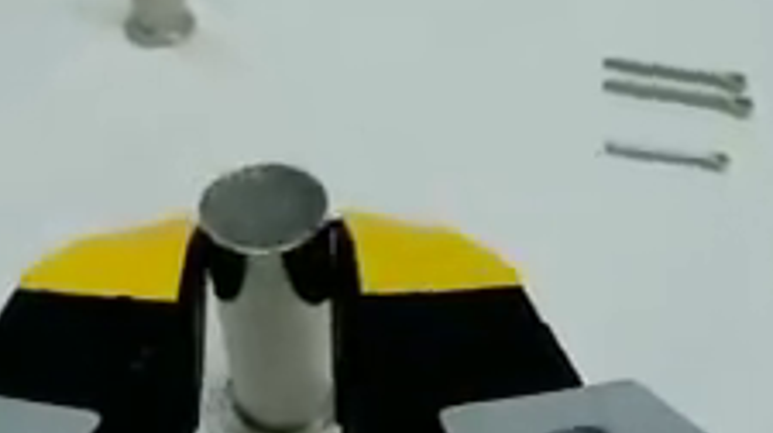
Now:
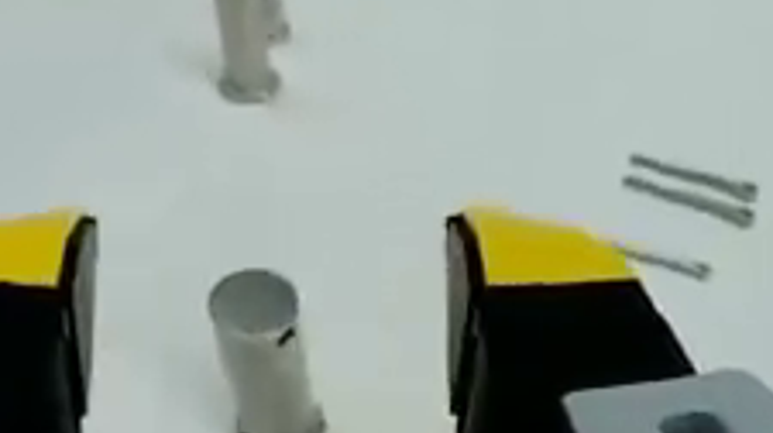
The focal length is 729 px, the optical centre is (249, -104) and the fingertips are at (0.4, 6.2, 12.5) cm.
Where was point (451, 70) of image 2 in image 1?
[381, 2]
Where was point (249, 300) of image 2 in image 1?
[256, 208]
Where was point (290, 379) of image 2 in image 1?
[303, 345]
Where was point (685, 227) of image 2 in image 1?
[679, 122]
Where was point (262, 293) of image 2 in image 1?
[277, 196]
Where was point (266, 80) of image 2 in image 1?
[178, 20]
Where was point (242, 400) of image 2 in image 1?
[239, 369]
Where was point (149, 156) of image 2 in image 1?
[56, 111]
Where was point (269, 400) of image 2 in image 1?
[276, 371]
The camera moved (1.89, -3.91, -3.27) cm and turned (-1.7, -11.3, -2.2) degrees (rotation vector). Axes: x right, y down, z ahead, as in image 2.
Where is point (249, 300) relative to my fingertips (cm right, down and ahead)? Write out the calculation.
Same point in image 1: (256, 208)
Lens distortion: large, but it mostly cancels out here
Without the rotation = (256, 208) rotated by (1.7, 11.3, 2.2) degrees = (389, 191)
Shift in x = 389 - 249 = 140 px
Pixels from centre = 389 - 249 = 140 px
Depth = (focal length * move right - pixels from centre * move ahead) / shift = (729 * 1.89 - 140 * (-3.27)) / 140 = (1377.81 - (-457.8)) / 140 = 1835.61 / 140 = 13.1 cm
Right of the camera ≈ 0.0 cm
Down from the camera ≈ 8.2 cm
From the fingertips = (right, down, depth) - fingertips = (0.0, 8.2, 13.1) - (0.4, 6.2, 12.5) = (-0.4, 2.0, 0.6) cm
Between the fingers? no
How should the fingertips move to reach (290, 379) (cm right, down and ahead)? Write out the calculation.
Same point in image 1: (303, 345)
Lens distortion: large, but it mostly cancels out here
Without the rotation = (303, 345) rotated by (1.7, 11.3, 2.2) degrees = (432, 334)
Shift in x = 432 - 290 = 142 px
Pixels from centre = 432 - 249 = 183 px
Depth = (focal length * move right - pixels from centre * move ahead) / shift = (729 * 1.89 - 183 * (-3.27)) / 142 = (1377.81 - (-598.41)) / 142 = 1976.22 / 142 = 13.9 cm
Right of the camera ≈ 0.9 cm
Down from the camera ≈ 11.0 cm
From the fingertips = (right, down, depth) - fingertips = (0.9, 11.0, 13.9) - (0.4, 6.2, 12.5) = (0.5, 4.8, 1.4) cm
Between the fingers? no
